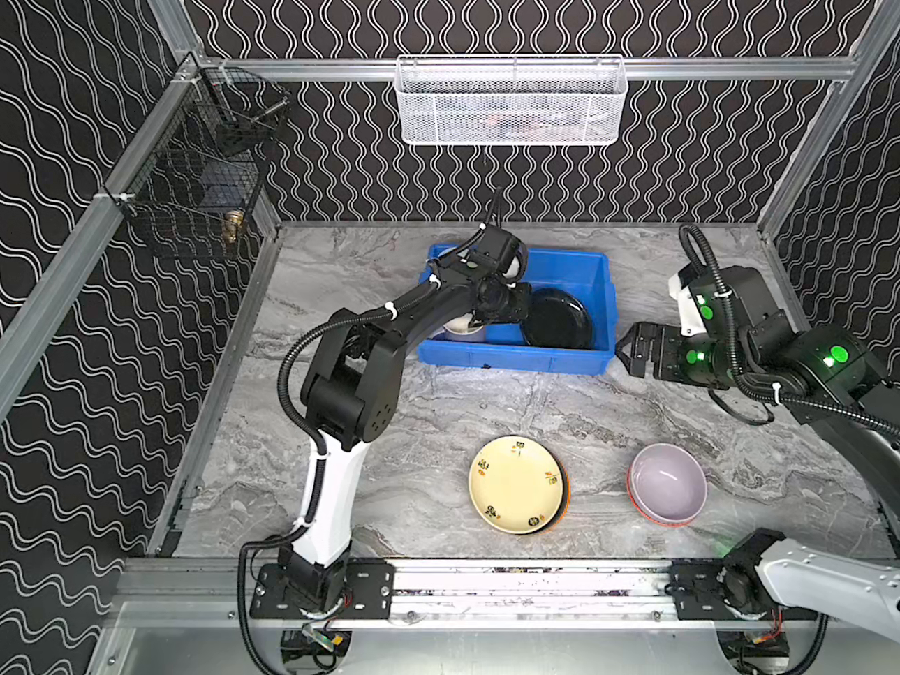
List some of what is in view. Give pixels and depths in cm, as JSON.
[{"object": "white wire mesh basket", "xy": [574, 107], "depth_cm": 96.3}, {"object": "aluminium base rail", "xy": [382, 594], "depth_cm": 75.1}, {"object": "black wire basket", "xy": [195, 191], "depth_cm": 95.0}, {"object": "lavender bowl", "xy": [667, 484], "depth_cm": 83.1}]
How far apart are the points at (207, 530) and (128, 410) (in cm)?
22.5
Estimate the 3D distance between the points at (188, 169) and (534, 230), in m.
0.714
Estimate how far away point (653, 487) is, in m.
0.808
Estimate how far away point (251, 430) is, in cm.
91.5
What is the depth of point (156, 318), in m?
0.851
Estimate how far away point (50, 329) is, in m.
0.603
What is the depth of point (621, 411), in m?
0.938
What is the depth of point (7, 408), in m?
0.546
